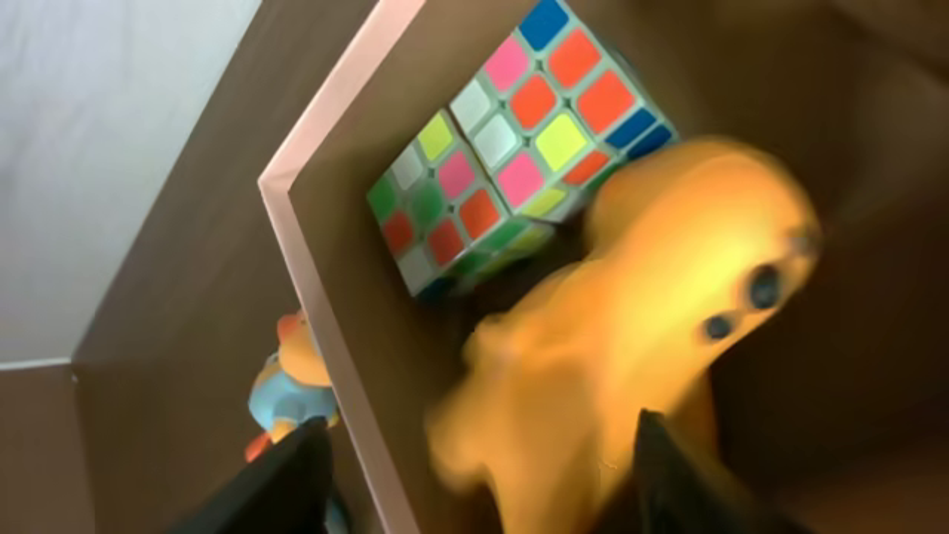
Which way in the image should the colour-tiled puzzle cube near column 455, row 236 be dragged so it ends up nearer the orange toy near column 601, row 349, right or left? right
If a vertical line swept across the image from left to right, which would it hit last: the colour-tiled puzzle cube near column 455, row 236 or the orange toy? the orange toy
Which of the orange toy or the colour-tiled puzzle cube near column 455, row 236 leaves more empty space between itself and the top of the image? the orange toy
